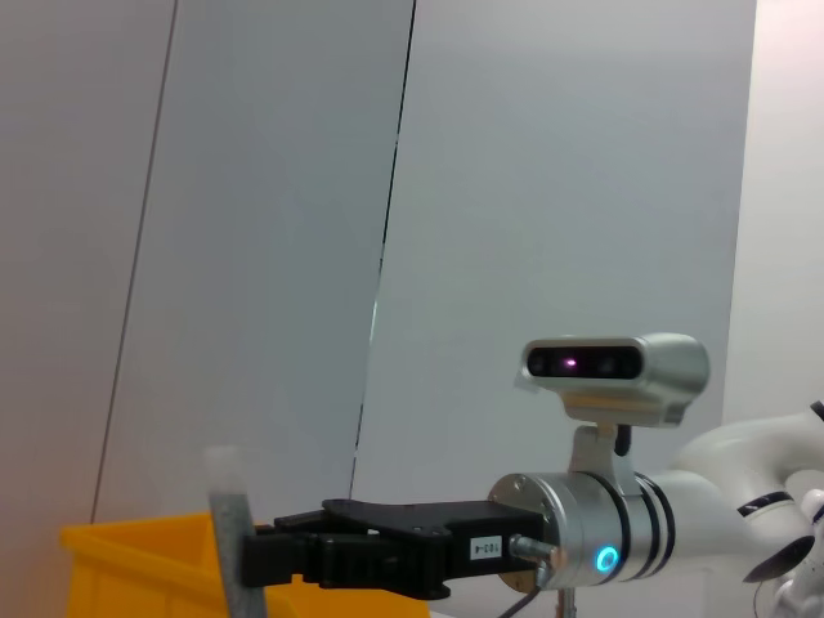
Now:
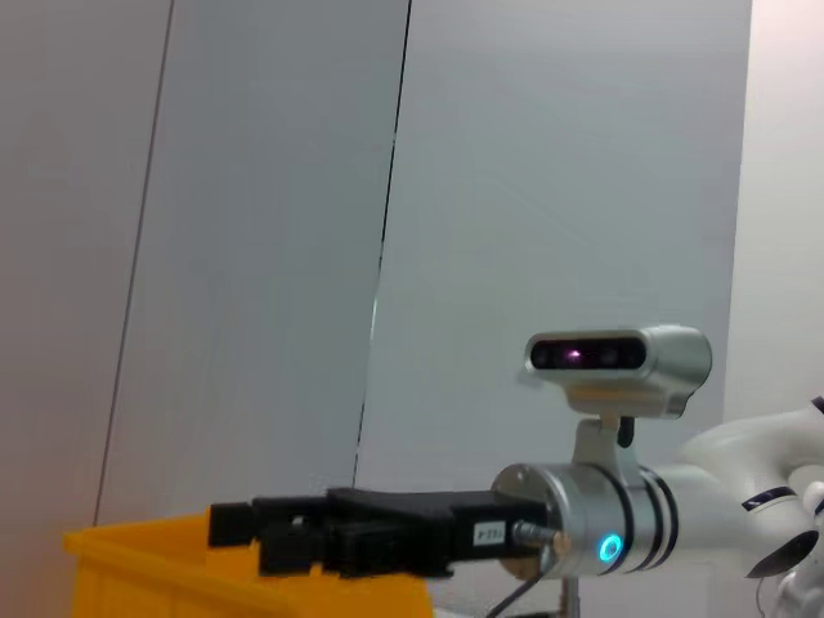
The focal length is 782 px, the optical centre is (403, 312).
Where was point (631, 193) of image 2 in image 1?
[633, 196]
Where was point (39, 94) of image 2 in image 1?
[40, 90]
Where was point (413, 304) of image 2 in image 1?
[414, 305]
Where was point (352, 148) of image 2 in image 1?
[354, 148]
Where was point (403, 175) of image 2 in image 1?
[405, 176]
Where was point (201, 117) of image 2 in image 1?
[203, 115]
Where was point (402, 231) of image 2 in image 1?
[403, 231]
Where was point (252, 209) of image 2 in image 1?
[253, 207]
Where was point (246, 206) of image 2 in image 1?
[247, 205]
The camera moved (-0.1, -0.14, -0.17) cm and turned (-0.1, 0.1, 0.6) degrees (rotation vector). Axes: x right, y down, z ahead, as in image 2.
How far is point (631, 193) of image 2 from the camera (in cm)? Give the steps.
Match in image 1: (633, 196)
Lens distortion: small
Corrected for the turn = (633, 196) rotated by (0.1, -0.1, -0.6) degrees = (630, 192)
Parallax in x = 630 - 631 = -1 px, too small to triangulate
Estimated depth ≈ 88.2 cm
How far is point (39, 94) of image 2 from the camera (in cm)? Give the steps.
Match in image 1: (40, 90)
Lens distortion: small
Corrected for the turn = (40, 90) rotated by (0.1, -0.1, -0.6) degrees = (36, 92)
Parallax in x = 36 - 39 = -3 px, too small to triangulate
Estimated depth ≈ 50.9 cm
